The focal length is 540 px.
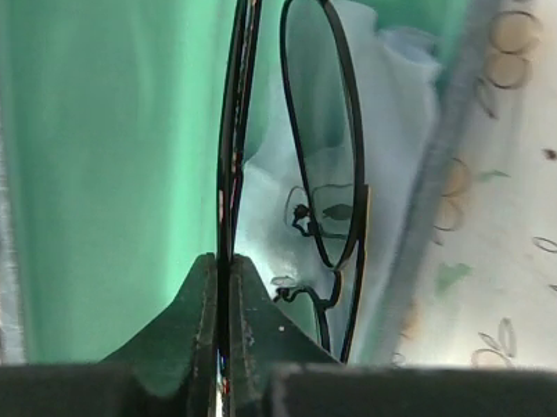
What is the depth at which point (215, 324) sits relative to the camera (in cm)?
9.5

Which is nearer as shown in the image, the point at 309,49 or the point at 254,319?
the point at 254,319

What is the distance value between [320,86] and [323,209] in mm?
32

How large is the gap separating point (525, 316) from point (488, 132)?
45mm

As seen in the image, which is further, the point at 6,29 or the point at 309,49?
the point at 309,49

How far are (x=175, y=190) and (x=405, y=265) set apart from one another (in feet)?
0.24

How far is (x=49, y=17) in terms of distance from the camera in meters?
0.11

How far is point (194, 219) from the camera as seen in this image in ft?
0.59

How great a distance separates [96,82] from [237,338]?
77mm

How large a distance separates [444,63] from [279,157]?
4.9 cm

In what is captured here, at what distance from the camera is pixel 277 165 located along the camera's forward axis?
0.497ft

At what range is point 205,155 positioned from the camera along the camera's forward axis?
0.558 ft

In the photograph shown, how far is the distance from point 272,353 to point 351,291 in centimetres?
7.3

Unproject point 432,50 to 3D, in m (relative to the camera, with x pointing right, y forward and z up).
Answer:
(0.035, 0.126, 0.036)

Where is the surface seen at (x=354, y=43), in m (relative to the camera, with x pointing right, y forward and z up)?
(0.018, 0.131, 0.039)

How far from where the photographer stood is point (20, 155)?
0.396 feet

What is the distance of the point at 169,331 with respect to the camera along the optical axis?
91 millimetres

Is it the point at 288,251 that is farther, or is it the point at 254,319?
the point at 288,251

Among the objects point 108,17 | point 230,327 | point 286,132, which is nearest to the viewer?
point 230,327

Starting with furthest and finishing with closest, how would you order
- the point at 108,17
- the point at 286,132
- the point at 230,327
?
the point at 286,132 → the point at 108,17 → the point at 230,327

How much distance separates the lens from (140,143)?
0.501ft

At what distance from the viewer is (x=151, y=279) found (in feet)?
0.61

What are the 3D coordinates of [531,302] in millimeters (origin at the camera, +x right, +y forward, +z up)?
(60, 134, -22)
